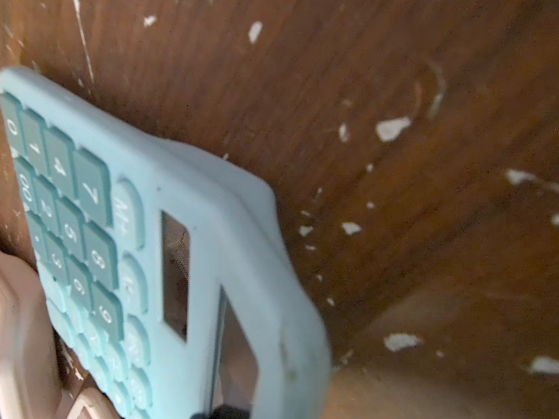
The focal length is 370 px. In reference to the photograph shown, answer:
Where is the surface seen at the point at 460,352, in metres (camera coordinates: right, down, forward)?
(0.039, 0.029, 0.083)

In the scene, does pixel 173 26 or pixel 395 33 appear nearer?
pixel 395 33

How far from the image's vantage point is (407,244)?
81mm

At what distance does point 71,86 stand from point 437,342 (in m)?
0.13

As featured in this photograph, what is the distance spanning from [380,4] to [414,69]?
0.01 m

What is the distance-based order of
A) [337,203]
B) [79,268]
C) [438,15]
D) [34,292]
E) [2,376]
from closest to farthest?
[438,15], [337,203], [79,268], [2,376], [34,292]

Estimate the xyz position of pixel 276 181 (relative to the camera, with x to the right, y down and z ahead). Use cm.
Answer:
(-0.1, -0.6, 9.1)

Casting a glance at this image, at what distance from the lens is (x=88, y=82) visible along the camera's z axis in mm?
113

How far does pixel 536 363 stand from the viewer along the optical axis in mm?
77

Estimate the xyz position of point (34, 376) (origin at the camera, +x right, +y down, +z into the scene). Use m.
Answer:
(-0.127, 0.080, 0.175)

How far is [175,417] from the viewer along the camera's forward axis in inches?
3.89

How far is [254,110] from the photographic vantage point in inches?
3.45

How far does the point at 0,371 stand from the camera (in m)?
0.15

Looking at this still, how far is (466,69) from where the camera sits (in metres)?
0.07

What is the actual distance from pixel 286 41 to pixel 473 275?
58 millimetres

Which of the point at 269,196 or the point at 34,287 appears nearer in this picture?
the point at 269,196

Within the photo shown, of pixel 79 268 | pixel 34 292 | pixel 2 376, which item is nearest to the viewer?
pixel 79 268

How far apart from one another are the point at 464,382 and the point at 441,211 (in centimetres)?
3.8

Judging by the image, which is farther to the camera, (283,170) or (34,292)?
(34,292)

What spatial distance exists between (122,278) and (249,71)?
5.9cm

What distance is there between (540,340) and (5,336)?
0.20 meters

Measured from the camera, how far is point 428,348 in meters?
0.09

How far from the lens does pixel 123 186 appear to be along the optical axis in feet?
0.27
